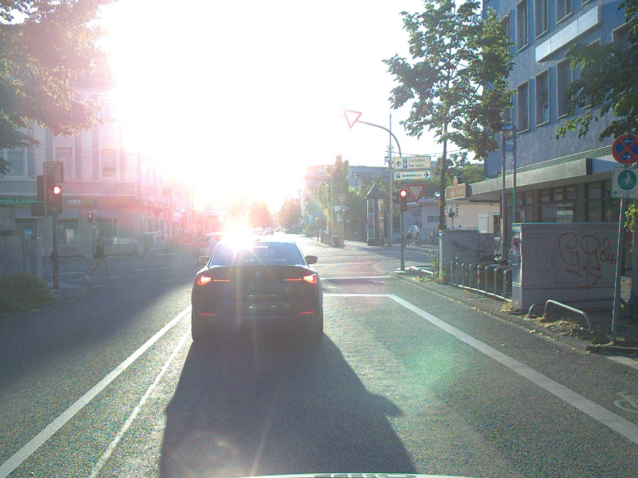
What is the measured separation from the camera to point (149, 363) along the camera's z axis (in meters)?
7.64

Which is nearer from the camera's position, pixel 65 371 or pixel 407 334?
pixel 65 371

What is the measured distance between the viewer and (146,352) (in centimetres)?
835

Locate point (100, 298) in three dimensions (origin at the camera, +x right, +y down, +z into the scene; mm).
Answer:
(-5454, 1423, 16218)

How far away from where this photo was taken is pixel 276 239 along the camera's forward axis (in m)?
9.34

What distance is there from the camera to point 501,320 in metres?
11.5

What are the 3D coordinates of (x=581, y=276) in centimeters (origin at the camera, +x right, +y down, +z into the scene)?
(505, 69, 1232)

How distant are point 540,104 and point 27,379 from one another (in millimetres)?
20753

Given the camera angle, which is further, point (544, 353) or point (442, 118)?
point (442, 118)

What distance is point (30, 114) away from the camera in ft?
45.4

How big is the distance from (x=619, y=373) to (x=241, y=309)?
14.8ft

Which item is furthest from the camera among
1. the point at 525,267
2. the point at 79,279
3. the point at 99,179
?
the point at 99,179

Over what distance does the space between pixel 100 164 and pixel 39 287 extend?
104ft

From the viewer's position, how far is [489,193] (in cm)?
2681

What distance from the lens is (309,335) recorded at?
924 centimetres

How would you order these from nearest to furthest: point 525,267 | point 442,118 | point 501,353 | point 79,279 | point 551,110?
point 501,353, point 525,267, point 442,118, point 551,110, point 79,279

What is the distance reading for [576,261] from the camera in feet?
40.4

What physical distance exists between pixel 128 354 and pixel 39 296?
768 centimetres

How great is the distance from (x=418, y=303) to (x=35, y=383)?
8844 millimetres

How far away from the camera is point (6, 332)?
1090 cm

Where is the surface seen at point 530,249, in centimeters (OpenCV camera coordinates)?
(404, 19, 1223)

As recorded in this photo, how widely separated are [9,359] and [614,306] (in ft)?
34.5

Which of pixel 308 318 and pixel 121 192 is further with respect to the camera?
pixel 121 192
